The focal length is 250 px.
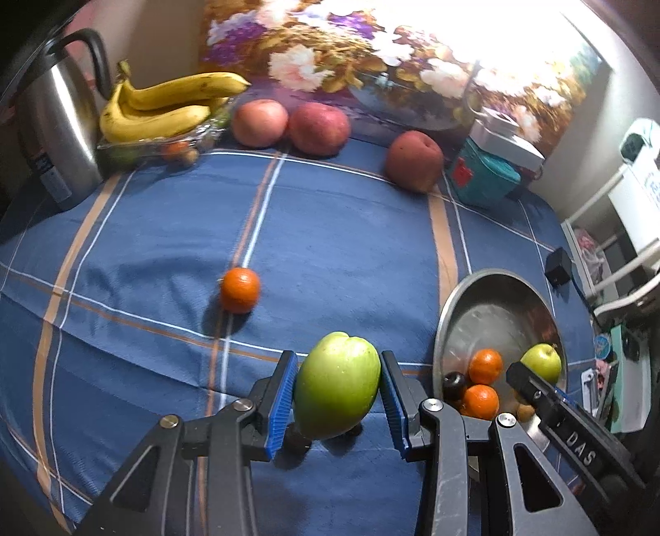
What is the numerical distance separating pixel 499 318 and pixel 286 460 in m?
0.27

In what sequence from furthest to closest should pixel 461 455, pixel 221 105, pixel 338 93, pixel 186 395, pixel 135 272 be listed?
pixel 338 93 > pixel 221 105 > pixel 135 272 > pixel 186 395 > pixel 461 455

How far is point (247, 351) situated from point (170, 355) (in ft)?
0.22

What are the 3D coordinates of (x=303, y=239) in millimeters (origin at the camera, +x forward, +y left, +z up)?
(239, 29, 49)

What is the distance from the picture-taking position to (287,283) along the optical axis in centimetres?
21.9

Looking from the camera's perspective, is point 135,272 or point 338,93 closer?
point 135,272

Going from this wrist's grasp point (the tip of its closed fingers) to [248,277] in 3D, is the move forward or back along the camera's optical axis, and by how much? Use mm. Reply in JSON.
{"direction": "forward", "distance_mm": 53}

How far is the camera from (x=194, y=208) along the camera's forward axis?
0.751 ft

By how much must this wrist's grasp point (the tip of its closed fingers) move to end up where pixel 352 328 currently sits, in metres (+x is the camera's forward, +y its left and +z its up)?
(0.084, -0.016, 0.002)

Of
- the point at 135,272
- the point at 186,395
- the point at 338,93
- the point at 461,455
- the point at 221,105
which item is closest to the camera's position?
the point at 461,455

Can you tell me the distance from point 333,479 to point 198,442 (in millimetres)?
147

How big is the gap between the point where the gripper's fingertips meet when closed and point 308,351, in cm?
7.4

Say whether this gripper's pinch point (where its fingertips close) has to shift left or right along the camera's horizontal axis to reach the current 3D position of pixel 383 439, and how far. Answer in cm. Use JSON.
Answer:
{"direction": "right", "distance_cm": 4.1}

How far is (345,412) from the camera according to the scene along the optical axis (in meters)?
0.10

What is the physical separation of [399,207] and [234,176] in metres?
0.20

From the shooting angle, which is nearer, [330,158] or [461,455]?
[461,455]

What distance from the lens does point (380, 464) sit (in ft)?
0.56

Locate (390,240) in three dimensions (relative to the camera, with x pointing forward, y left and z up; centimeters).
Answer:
(25.8, -5.9, 5.3)

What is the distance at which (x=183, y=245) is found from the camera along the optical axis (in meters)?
0.21

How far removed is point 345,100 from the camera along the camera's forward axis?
280 mm

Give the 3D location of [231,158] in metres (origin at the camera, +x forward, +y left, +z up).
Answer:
(0.265, 0.127, 0.163)

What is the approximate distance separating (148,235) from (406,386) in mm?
265

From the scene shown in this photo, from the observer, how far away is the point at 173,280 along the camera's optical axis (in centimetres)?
19.6

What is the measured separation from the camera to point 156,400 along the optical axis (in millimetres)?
154

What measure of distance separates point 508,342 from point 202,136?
429 mm

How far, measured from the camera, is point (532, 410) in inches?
7.54
